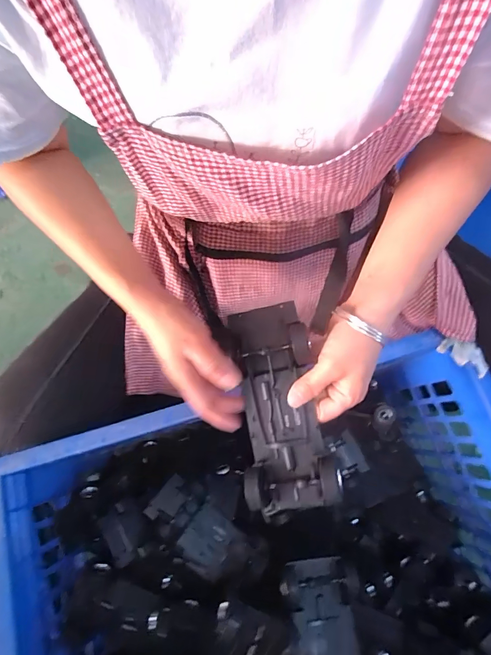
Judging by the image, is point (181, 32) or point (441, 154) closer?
point (181, 32)

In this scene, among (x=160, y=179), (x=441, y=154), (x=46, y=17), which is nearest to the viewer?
(x=46, y=17)

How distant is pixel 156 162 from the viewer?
25.7 cm

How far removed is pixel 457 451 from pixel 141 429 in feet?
1.482

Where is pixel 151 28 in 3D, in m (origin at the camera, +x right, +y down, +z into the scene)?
(-0.049, -0.157, 0.185)

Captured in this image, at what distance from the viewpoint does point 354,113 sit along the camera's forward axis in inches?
8.36

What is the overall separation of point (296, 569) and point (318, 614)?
0.050m

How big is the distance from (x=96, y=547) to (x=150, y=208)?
477 mm

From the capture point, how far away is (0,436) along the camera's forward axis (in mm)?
419

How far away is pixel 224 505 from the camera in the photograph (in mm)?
586

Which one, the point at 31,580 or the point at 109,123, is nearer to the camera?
the point at 109,123

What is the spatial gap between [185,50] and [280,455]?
12.67 inches

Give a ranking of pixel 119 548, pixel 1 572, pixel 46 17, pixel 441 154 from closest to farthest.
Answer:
pixel 46 17, pixel 441 154, pixel 1 572, pixel 119 548

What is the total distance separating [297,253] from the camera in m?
0.420

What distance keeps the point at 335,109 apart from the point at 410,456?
61.4 centimetres

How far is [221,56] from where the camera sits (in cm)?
19.2

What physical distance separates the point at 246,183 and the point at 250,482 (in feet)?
0.854

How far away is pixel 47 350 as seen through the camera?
1.445 feet

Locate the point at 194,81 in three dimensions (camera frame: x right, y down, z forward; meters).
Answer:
(-0.029, -0.142, 0.204)

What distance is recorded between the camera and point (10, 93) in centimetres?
26.0

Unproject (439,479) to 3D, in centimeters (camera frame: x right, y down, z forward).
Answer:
(32.2, 25.3, 58.7)

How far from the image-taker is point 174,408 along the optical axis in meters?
0.441

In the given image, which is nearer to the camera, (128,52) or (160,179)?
(128,52)
